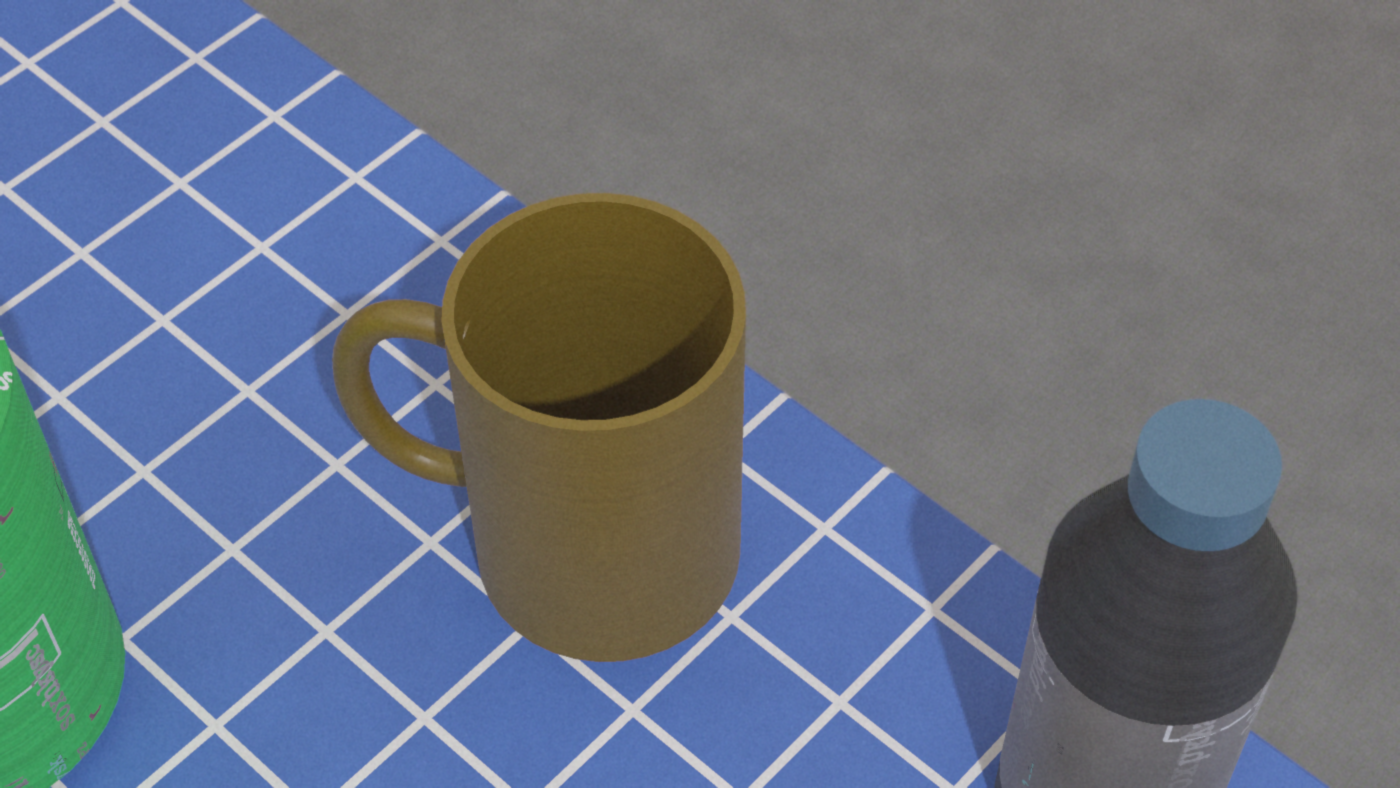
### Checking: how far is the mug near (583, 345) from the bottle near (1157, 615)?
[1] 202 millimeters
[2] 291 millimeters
[1]

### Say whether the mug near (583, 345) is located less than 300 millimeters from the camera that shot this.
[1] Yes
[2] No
[2]

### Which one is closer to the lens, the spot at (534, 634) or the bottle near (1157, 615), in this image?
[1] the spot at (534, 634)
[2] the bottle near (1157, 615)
[2]

